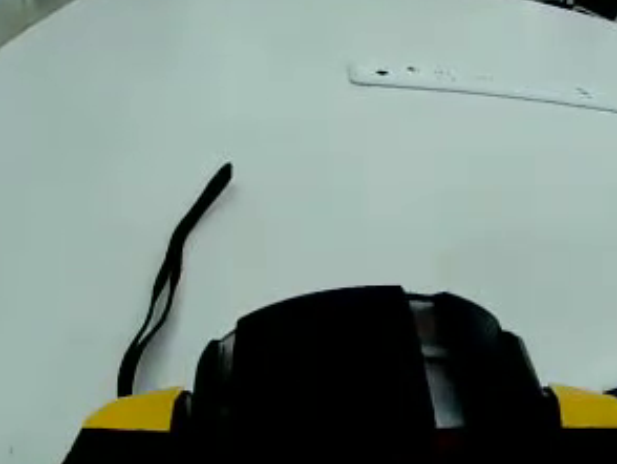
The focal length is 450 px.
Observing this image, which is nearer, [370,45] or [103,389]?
[103,389]

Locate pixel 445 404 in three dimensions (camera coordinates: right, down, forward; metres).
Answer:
(0.024, 0.032, 0.073)

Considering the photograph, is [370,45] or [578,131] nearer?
[578,131]

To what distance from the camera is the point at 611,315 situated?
179mm

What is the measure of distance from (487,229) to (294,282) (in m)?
0.110

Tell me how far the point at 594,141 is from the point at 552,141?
0.169 feet

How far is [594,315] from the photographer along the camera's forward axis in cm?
18.0

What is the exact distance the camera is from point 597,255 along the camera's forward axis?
0.697 feet

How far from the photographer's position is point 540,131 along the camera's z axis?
0.321 m

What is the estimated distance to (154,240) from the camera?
211mm

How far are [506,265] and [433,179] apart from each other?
0.076m

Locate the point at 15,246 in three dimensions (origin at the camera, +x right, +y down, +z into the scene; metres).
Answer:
(-0.159, 0.012, 0.201)

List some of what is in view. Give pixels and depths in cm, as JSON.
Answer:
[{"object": "strap", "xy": [173, 280], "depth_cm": 18.9}, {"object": "power strip", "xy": [485, 87], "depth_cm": 37.8}, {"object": "case", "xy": [362, 406], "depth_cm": 7.0}]

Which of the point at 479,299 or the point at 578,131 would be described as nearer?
the point at 479,299

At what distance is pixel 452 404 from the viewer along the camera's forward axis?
74mm

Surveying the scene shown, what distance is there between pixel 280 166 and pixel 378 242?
0.081 metres

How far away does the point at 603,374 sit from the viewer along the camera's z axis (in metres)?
0.156

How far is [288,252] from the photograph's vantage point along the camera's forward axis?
21.1cm
